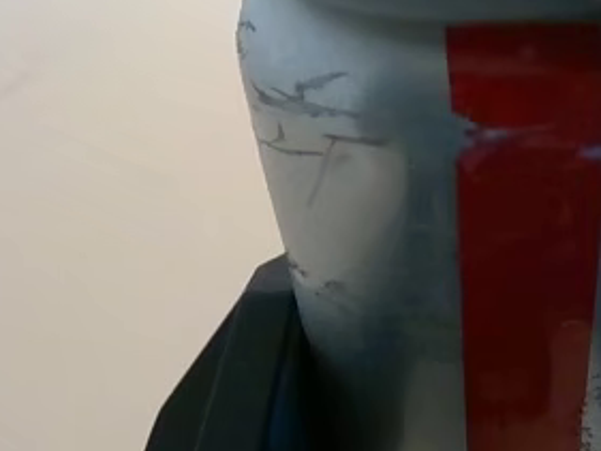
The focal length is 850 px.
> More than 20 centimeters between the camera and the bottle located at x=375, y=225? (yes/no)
no
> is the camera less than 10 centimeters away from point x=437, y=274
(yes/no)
yes
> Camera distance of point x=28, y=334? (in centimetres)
35.6 centimeters
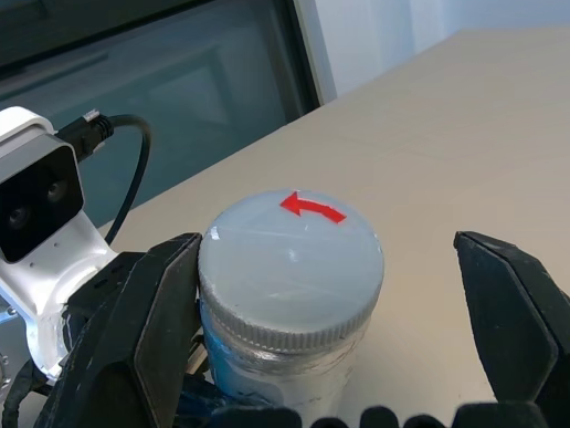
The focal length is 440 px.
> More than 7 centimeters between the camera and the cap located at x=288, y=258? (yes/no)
yes
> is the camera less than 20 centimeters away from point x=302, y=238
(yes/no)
yes
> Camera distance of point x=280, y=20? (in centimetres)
129.2 centimeters
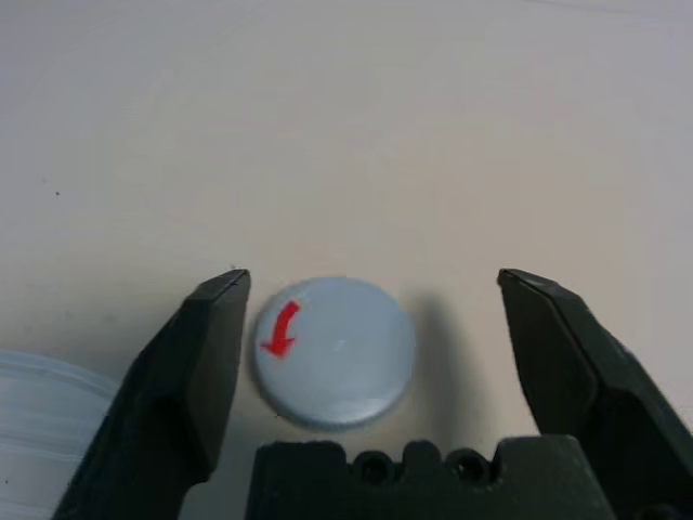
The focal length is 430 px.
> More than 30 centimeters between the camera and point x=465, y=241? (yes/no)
no
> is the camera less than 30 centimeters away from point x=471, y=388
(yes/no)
yes
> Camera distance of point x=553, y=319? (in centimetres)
9.1 centimeters
